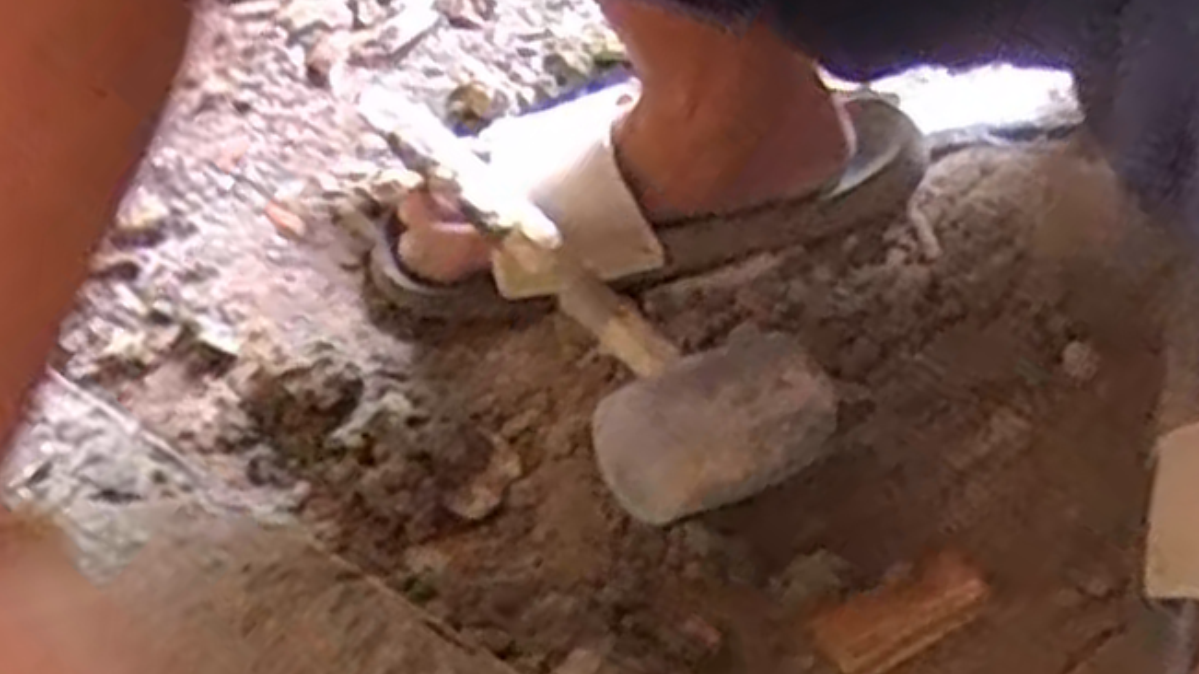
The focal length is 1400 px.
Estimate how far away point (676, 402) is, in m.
0.616
